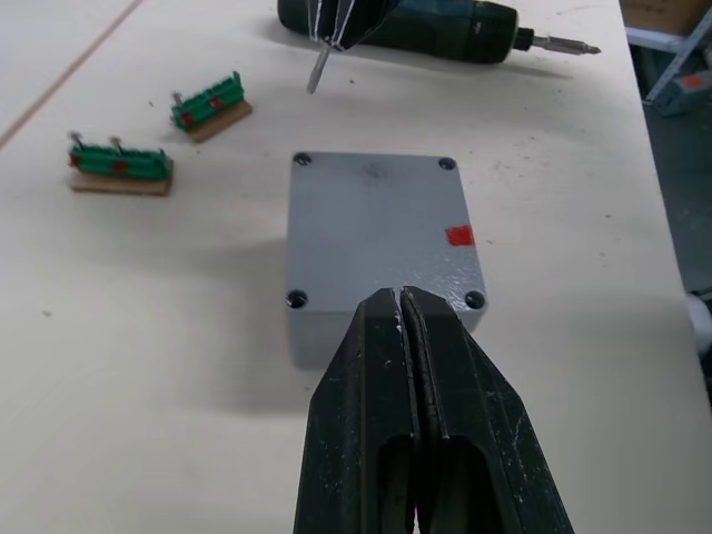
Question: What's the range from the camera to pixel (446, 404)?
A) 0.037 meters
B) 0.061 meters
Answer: B

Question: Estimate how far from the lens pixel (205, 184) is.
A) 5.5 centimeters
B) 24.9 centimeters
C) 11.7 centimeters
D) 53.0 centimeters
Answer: B

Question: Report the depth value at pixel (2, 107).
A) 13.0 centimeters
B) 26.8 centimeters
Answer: B

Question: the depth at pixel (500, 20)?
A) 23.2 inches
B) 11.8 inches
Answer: B

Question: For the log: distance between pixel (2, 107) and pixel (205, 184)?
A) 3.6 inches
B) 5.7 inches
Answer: B

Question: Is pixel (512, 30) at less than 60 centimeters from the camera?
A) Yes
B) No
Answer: A

